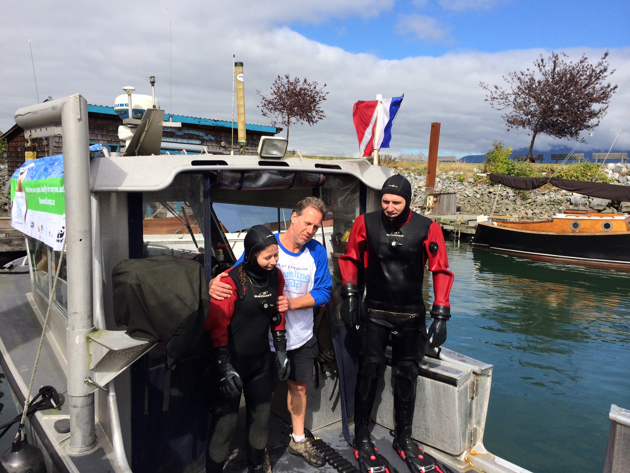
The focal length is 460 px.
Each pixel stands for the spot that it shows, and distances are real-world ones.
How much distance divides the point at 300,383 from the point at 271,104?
19298 mm

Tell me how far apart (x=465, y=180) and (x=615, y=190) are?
13.2 meters

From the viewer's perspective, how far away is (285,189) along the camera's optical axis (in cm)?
457

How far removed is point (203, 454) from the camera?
2.95 meters

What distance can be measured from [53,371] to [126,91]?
2197 mm

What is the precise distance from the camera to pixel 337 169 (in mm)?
3352

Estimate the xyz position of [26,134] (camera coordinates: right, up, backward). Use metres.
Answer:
(-1.74, 0.62, -2.81)

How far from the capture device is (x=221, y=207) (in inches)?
211

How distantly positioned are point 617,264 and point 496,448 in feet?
51.0

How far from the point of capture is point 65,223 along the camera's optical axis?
88.3 inches

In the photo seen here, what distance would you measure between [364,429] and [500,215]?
25.0m

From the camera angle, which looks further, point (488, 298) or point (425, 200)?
point (425, 200)

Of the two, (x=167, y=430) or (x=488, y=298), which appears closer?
(x=167, y=430)

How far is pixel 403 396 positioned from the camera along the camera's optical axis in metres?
3.17

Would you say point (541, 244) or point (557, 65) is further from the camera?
point (557, 65)

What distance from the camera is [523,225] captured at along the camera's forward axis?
20.2m

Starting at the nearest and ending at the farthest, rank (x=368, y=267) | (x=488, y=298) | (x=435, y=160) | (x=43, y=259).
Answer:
(x=368, y=267), (x=43, y=259), (x=488, y=298), (x=435, y=160)

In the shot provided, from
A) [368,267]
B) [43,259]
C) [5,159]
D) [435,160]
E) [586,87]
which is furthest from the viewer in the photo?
[586,87]

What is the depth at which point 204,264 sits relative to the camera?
115 inches

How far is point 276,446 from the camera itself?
130 inches

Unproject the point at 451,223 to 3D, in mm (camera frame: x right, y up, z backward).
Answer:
(7049, 646, -23891)

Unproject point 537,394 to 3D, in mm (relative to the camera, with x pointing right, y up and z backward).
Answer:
(3209, -2283, -6699)

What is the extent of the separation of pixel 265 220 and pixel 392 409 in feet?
8.59
